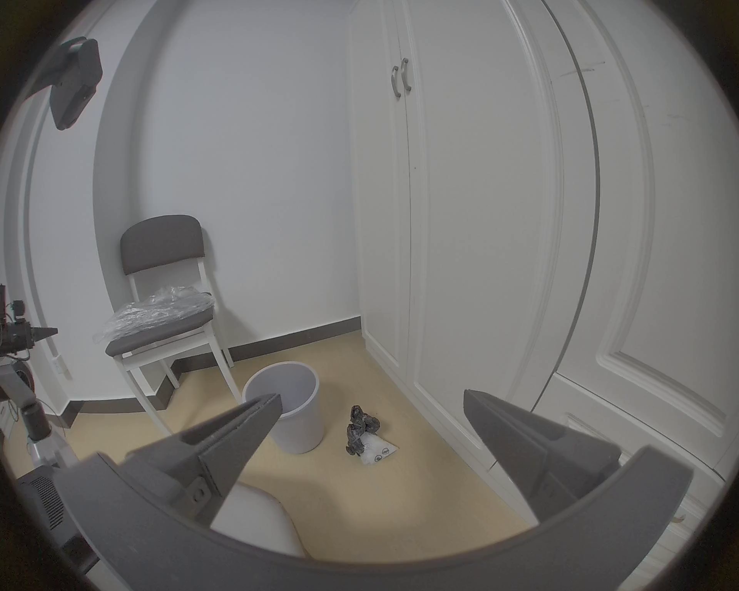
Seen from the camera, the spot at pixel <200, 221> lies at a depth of 699 mm.
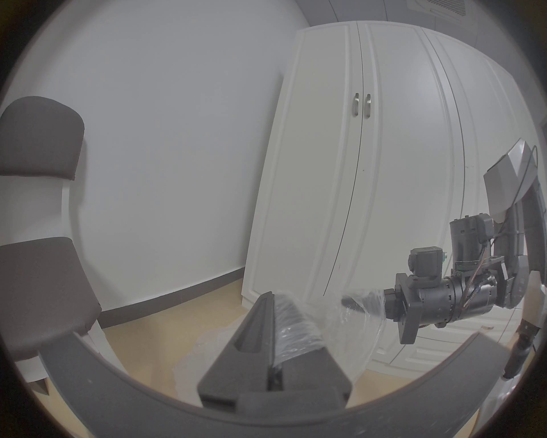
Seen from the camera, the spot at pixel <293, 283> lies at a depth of 582 mm.
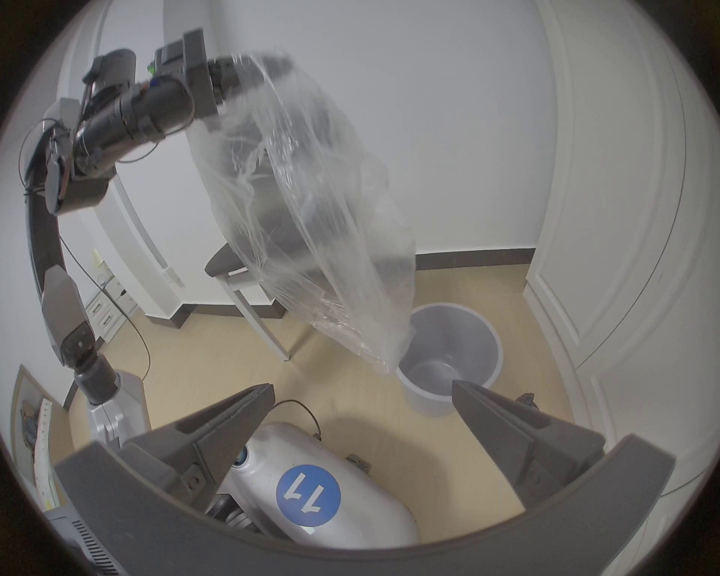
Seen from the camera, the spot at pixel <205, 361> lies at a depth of 737 mm.
